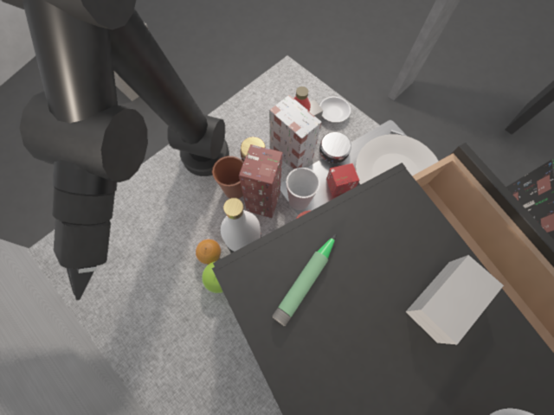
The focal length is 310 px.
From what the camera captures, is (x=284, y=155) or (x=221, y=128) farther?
(x=284, y=155)

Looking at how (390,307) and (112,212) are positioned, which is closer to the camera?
(390,307)

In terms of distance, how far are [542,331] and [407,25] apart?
2.535 meters

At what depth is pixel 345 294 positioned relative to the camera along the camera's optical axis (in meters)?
0.327

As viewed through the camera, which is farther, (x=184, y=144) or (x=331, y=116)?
(x=331, y=116)

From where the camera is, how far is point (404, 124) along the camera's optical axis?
6.555ft

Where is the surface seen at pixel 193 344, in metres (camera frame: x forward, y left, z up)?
(0.688, 0.186, -0.306)

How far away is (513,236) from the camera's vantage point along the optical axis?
1.276 feet

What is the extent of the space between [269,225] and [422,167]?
1.486ft

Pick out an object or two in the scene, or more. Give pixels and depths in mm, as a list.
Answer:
- box (342, 179): 775 mm
- can (335, 147): 839 mm
- block (454, 300): 292 mm
- cup (301, 187): 803 mm

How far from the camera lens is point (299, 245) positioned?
0.346 meters

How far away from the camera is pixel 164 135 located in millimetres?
1940

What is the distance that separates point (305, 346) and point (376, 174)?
2.078 ft

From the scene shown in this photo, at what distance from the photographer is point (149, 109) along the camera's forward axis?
201.0 cm

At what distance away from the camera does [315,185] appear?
0.744 metres

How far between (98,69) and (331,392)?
16.66 inches

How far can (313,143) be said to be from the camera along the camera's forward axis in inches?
30.66

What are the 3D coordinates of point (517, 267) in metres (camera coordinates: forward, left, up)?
(0.407, -0.316, -0.079)
